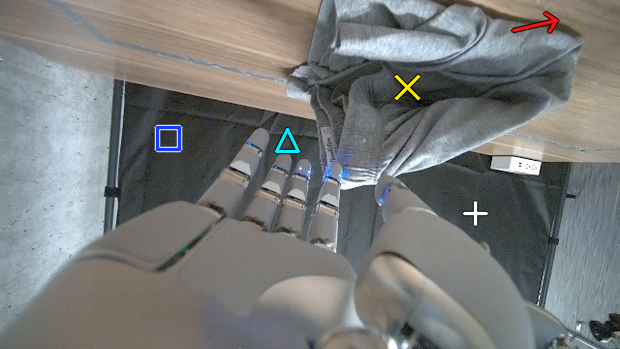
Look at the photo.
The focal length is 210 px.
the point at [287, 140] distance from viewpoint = 63.8 centimeters
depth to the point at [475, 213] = 78.5 centimeters
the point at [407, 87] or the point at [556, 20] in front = The point at [556, 20]
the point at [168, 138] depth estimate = 58.5 centimeters
